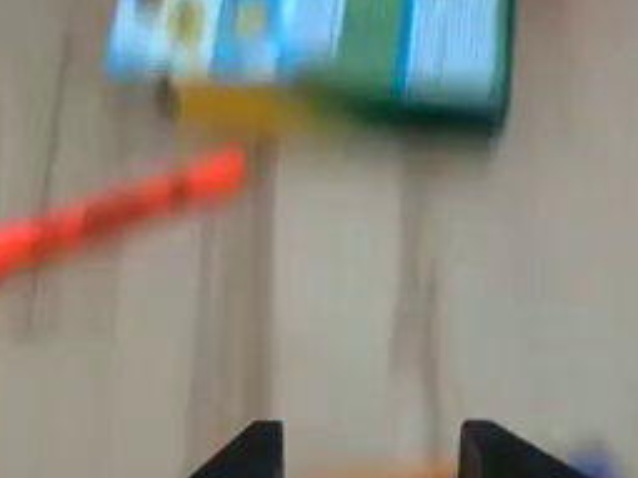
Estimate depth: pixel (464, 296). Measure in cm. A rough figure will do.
24 cm.

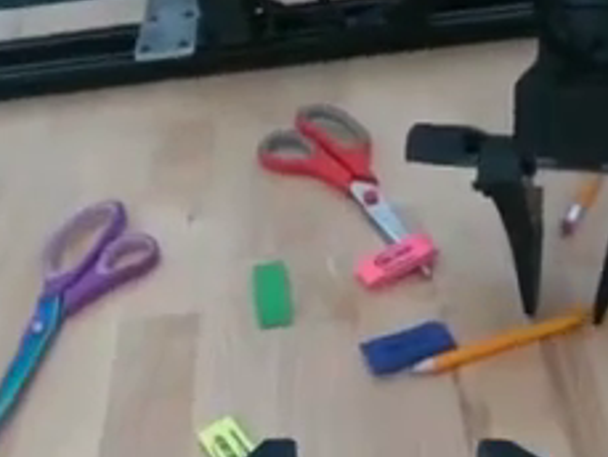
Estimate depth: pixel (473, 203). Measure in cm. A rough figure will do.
56 cm.

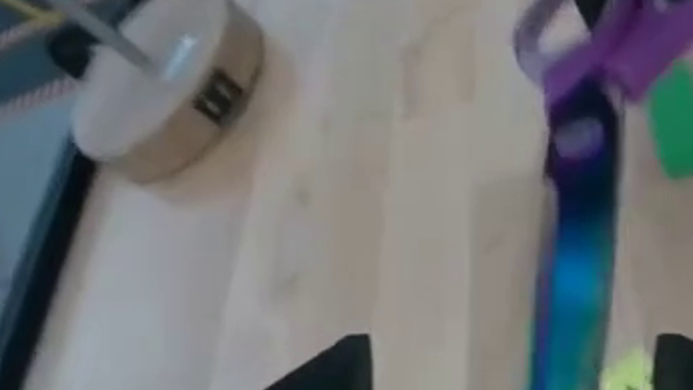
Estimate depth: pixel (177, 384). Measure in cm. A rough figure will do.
34 cm.

